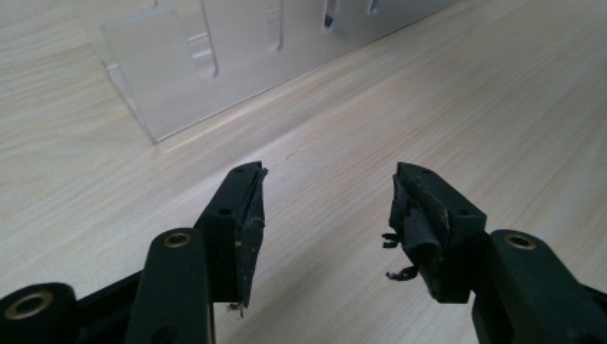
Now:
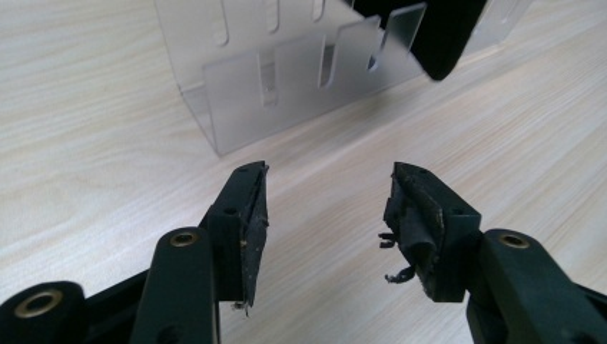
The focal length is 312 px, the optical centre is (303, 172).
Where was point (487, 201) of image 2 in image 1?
[462, 170]
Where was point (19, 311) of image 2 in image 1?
on the gripper
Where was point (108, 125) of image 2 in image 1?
[13, 110]
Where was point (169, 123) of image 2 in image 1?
[92, 105]
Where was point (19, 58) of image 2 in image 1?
out of view
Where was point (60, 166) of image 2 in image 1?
out of view
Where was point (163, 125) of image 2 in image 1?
[85, 107]
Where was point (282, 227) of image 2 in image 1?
hidden
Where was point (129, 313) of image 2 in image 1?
on the gripper
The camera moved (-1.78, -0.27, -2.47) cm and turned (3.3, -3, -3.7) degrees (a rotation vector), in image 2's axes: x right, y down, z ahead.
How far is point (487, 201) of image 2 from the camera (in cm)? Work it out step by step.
Same point in image 1: (462, 170)
Lens distortion: small
Without the rotation = (462, 170) rotated by (-3.3, 3, 3.7) degrees = (483, 199)
Parallax in x = 483 - 487 = -4 px, too small to triangulate
Estimated depth: about 19.9 cm
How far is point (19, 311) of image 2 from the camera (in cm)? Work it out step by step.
Same point in image 1: it moves with the camera, so can't triangulate
Estimated depth: about 5.3 cm
